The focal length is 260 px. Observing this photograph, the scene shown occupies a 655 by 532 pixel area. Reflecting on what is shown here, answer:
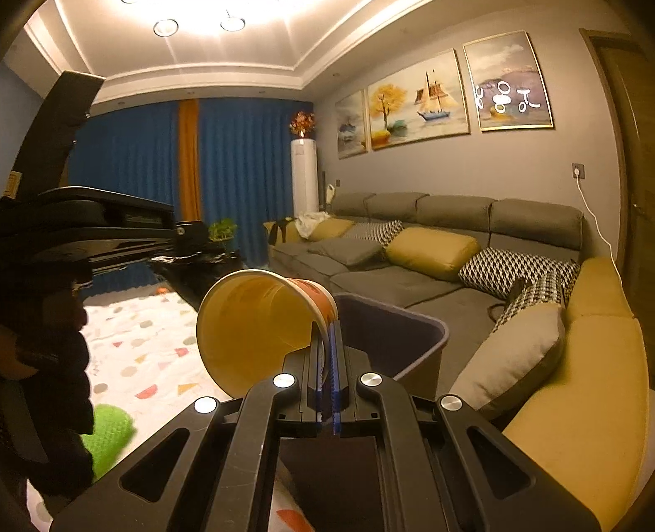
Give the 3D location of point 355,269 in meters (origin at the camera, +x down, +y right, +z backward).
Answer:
(0.025, 0.191, -1.764)

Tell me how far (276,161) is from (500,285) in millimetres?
3151

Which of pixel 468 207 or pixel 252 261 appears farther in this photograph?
pixel 252 261

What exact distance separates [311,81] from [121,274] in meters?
3.421

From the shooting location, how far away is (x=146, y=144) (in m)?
2.375

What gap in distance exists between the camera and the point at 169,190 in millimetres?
2676

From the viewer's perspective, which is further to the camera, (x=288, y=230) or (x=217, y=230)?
(x=288, y=230)

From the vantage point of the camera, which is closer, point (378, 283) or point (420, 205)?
point (378, 283)

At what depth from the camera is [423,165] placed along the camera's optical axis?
1.984m

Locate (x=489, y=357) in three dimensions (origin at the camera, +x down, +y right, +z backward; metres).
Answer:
(0.167, 0.298, -0.382)

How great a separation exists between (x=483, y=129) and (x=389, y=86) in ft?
3.746

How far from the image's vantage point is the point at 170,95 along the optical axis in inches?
88.30

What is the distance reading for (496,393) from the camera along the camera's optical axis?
30.8cm

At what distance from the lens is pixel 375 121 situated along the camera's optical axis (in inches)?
93.03

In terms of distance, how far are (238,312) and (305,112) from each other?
3966mm

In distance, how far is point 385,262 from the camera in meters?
1.868

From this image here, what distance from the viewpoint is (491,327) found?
812 millimetres

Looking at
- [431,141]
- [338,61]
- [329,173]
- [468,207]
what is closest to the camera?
[468,207]

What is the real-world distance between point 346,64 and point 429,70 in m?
1.038

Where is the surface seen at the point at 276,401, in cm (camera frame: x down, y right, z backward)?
(4.1, -1.5, -7.0)

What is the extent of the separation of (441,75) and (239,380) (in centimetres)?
236.3

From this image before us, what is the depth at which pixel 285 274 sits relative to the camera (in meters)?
2.452

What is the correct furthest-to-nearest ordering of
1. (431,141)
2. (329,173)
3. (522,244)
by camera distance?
(329,173) > (431,141) > (522,244)
